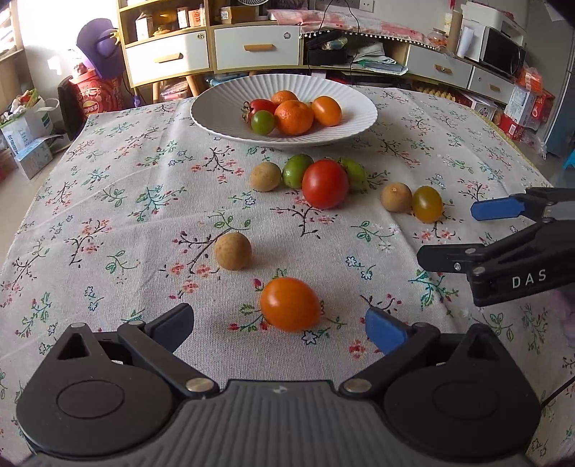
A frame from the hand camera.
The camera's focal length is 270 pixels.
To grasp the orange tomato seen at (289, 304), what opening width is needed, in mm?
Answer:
35 millimeters.
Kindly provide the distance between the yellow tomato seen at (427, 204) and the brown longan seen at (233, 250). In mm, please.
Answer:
160 millimeters.
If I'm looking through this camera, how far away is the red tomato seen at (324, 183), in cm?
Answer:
20.0 centimeters.
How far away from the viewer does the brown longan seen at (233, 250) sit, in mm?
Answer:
169 millimeters.
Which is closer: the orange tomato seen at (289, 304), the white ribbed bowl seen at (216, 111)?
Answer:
The orange tomato.
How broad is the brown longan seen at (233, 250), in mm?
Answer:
25 millimeters.
